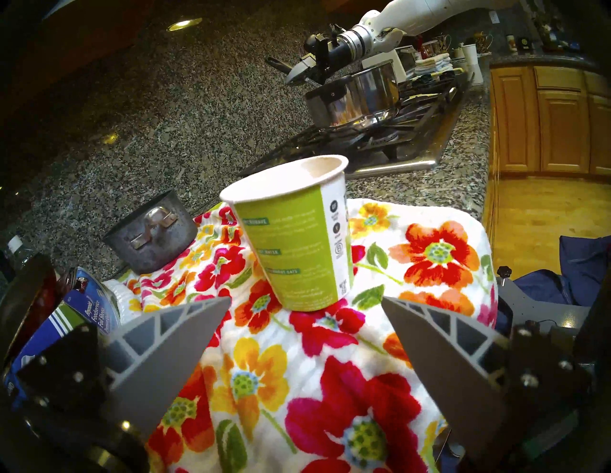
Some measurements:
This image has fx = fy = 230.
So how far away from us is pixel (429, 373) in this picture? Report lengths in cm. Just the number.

7.4

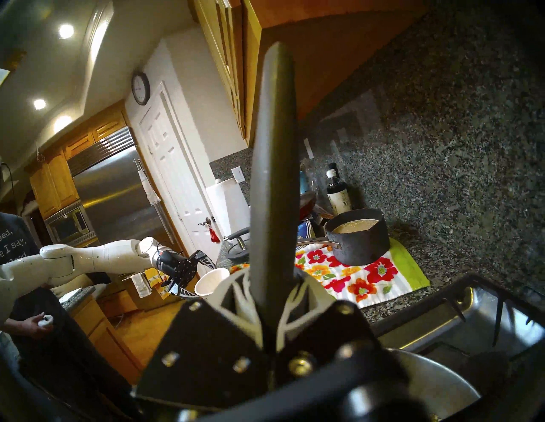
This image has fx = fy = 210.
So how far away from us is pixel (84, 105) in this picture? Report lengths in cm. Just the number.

170.4

